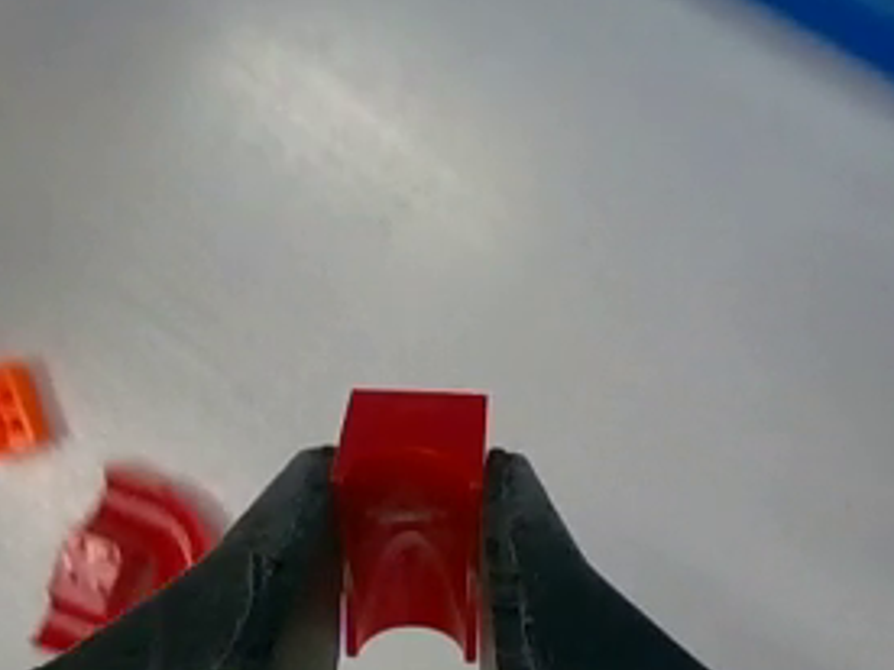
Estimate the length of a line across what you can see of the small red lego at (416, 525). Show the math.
Physical size: about 1.3 cm
Opposite edges: (339, 522), (482, 528)
Size in the image = sqrt((482 - 339)^2 + (528 - 522)^2) = 143 px
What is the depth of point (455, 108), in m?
0.33
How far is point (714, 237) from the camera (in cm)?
32.6
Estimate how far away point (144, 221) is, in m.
0.34
